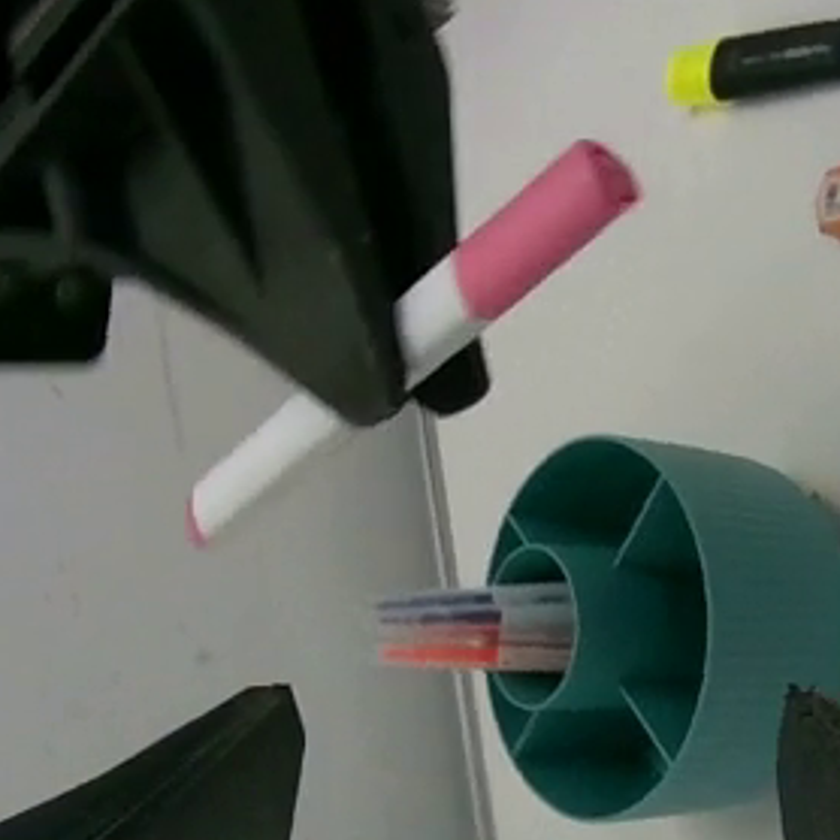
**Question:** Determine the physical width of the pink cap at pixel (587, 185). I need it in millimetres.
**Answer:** Approximately 12 mm.

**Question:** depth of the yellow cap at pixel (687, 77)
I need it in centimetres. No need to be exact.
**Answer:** Approximately 55 cm.

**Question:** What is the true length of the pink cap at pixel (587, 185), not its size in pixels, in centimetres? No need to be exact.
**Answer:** Approximately 3 cm.

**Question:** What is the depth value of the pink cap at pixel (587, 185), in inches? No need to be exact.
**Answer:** Approximately 7 in.

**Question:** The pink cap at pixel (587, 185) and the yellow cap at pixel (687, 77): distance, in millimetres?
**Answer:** Approximately 422 mm.

